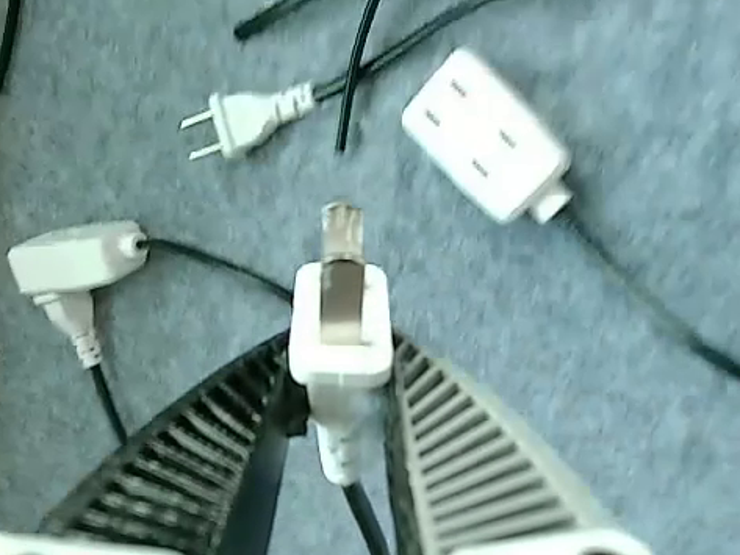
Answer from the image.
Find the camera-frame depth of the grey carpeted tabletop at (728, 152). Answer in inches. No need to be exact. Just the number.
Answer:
8
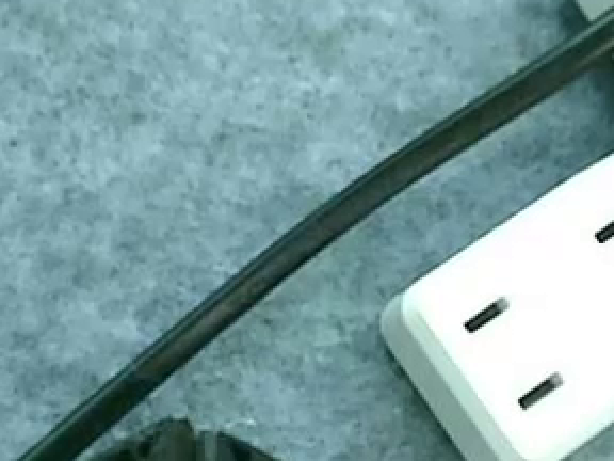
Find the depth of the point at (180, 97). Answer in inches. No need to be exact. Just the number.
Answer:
6
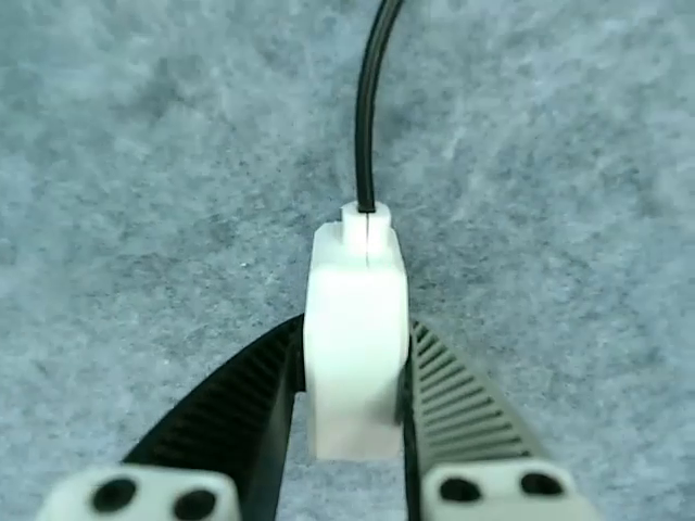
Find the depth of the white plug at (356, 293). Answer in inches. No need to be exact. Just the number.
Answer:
4
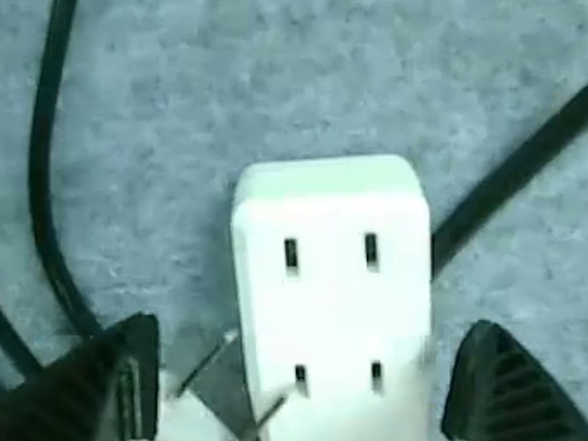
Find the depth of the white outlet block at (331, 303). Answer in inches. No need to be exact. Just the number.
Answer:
5
